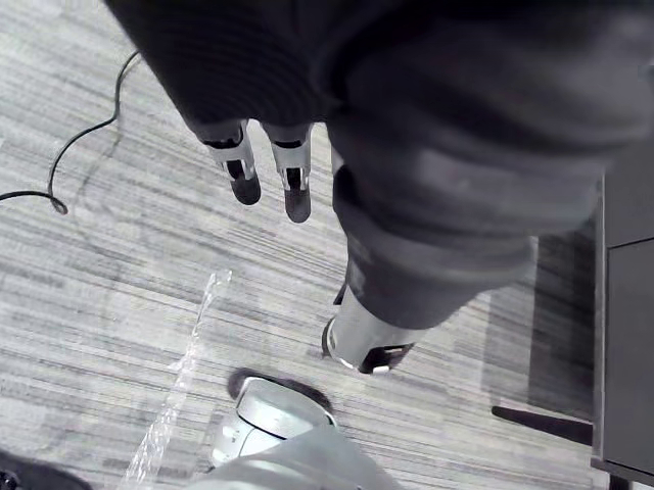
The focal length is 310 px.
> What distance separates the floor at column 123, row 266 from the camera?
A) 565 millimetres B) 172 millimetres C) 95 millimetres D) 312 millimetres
A
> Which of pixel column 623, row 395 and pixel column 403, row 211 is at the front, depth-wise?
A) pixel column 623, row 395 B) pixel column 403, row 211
B
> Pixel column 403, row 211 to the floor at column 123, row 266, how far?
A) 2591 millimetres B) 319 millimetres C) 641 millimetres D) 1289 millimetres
C
